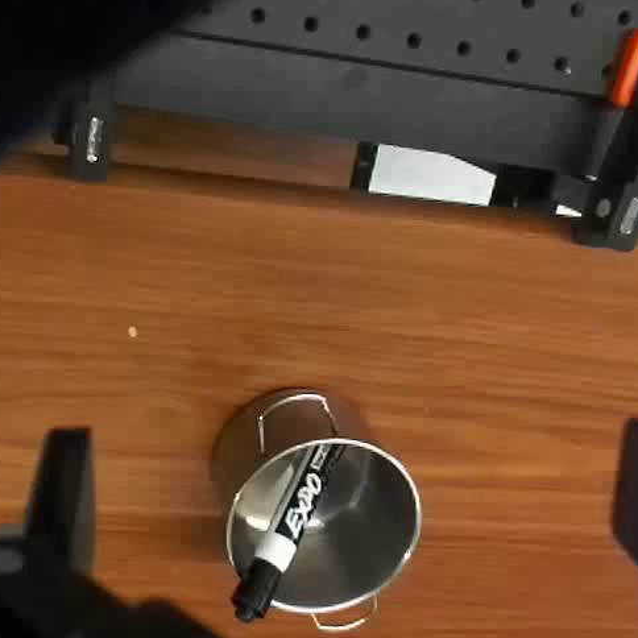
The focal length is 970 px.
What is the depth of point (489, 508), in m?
0.563
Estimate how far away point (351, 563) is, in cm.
51.3
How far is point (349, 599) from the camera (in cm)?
49.8
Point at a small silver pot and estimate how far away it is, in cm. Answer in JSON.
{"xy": [364, 526], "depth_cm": 52.5}
